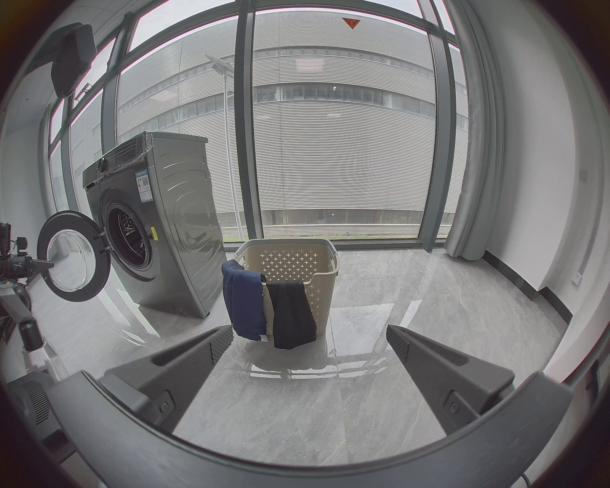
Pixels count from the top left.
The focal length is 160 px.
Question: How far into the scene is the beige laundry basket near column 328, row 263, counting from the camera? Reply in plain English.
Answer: The estimated depth of the beige laundry basket near column 328, row 263 from the camera is 71 cm.

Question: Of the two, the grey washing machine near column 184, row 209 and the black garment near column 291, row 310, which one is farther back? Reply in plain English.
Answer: Between the grey washing machine near column 184, row 209 and the black garment near column 291, row 310, the object deeper in the scene is the grey washing machine.

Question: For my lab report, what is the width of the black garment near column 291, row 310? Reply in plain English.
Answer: In reality, the black garment near column 291, row 310 is 13 cm wide.

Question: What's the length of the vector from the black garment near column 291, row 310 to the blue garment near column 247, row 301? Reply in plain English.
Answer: distance from the black garment near column 291, row 310 to the blue garment near column 247, row 301 is roughly 14 cm

